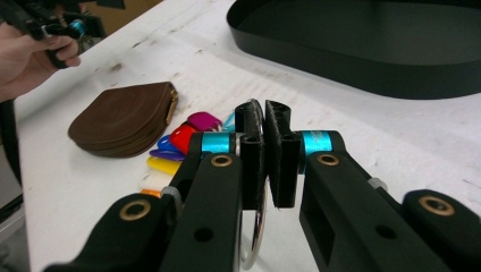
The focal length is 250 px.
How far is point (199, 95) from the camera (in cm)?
26.7
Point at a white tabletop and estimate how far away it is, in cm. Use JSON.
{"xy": [362, 119], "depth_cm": 17.9}
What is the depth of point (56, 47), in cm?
32.6
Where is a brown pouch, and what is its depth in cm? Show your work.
Location: (121, 119)
Edge pixels: (92, 153), (164, 81)
Apparent size = sqrt((164 - 92)**2 + (153 - 81)**2) = 102 px
True size ~ 10.0 cm
Distance = focal length * true size / apparent size = 250 * 10.0 / 102 = 24.5 cm
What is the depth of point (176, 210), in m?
0.067
